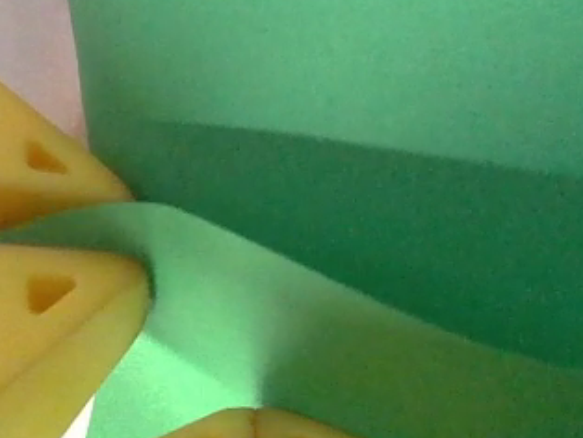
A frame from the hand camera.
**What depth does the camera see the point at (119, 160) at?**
About 102 millimetres from the camera.

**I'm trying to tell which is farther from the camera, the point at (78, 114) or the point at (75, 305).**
The point at (78, 114), I'd say.

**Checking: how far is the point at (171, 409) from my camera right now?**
The point at (171, 409) sits about 105 millimetres away.

